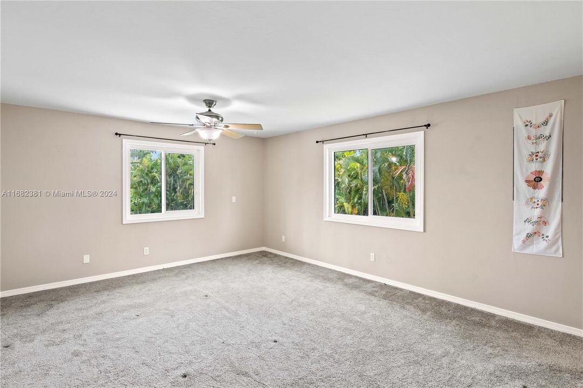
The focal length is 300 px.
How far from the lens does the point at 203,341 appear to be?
2725mm

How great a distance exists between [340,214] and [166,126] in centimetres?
327

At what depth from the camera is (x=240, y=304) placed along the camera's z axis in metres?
3.60

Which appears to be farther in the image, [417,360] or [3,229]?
[3,229]

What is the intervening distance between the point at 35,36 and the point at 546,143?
14.4 ft

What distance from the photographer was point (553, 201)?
9.66 ft

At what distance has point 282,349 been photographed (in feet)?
8.50

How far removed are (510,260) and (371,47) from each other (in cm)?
267

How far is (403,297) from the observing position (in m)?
3.81

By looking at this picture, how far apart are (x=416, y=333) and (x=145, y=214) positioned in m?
4.26

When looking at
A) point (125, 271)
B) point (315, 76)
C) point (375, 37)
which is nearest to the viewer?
point (375, 37)

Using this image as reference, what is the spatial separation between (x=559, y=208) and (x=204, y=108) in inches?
160

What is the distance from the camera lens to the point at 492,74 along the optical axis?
110 inches

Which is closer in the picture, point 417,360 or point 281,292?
point 417,360

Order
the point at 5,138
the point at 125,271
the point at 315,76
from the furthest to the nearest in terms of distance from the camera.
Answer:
the point at 125,271, the point at 5,138, the point at 315,76

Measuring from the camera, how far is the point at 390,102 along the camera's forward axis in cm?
371

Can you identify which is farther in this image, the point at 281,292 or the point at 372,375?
the point at 281,292

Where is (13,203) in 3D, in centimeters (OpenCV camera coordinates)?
(-351, 12, 386)

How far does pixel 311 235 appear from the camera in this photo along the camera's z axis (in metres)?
5.52

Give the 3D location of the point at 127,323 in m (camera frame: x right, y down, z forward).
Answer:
(-1.65, 1.30, 3.08)

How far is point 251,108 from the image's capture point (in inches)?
156

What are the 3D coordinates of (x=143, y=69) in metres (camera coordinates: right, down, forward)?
(-1.30, -1.09, 2.68)

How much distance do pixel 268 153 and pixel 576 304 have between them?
16.7 ft
